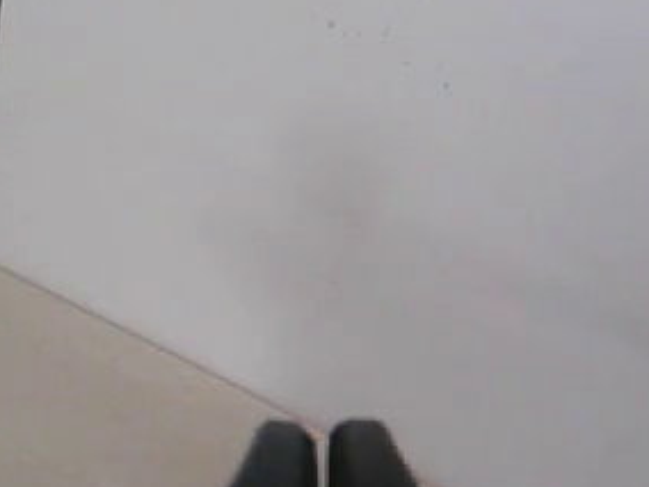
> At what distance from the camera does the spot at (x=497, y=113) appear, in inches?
Approximately 26.9 inches.
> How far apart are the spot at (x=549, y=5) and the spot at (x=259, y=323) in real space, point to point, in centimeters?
I'd say 31.3 centimeters.
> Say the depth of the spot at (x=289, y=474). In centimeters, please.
Roughly 10.3 centimeters from the viewpoint.
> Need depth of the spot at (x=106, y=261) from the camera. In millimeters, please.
889 millimeters, roughly.
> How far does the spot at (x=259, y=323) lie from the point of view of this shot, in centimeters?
It's about 81.8 centimeters away.
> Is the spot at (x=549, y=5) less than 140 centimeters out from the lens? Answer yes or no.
yes
